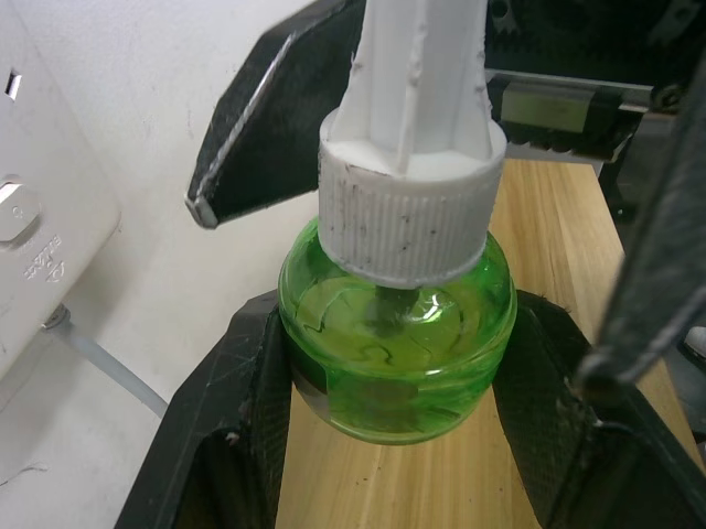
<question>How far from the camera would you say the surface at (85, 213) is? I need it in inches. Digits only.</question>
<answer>6.2</answer>
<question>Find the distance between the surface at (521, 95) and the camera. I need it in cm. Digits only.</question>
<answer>10.0</answer>
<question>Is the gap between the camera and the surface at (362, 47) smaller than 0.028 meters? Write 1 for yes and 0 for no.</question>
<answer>0</answer>
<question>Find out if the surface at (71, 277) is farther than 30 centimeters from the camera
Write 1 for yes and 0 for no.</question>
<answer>0</answer>
